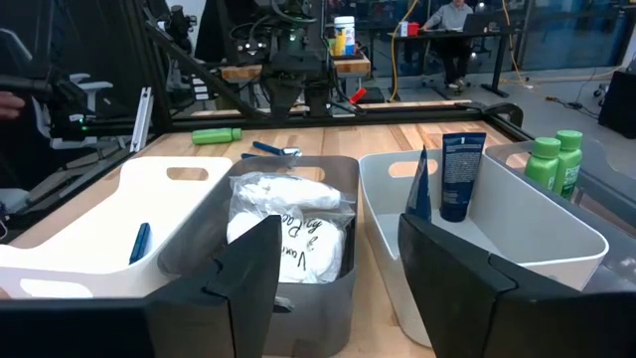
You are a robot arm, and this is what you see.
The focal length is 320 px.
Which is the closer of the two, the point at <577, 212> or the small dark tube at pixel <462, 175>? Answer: The point at <577, 212>, I think.
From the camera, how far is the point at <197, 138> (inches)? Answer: It's 26.2 inches away.
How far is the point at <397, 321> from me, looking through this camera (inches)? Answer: I'd say 10.3 inches.
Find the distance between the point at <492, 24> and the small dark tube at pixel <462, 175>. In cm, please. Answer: The distance is about 401.3 centimeters.
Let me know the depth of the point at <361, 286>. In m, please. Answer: The depth is 0.298 meters.
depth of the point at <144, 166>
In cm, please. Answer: Roughly 39.0 centimeters from the viewpoint.
